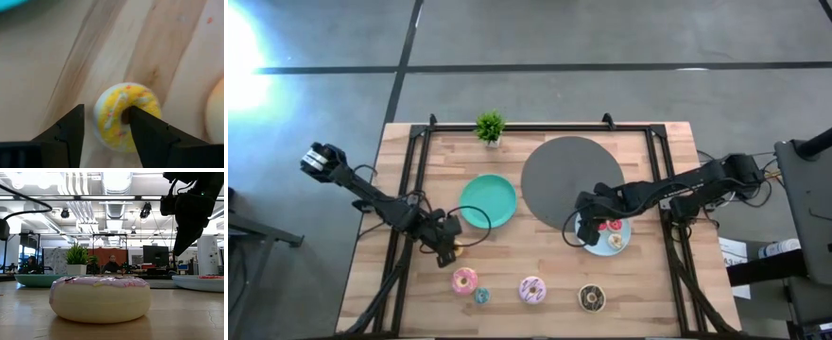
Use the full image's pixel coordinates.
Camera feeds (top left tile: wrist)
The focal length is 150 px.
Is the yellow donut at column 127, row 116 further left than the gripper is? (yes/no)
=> No.
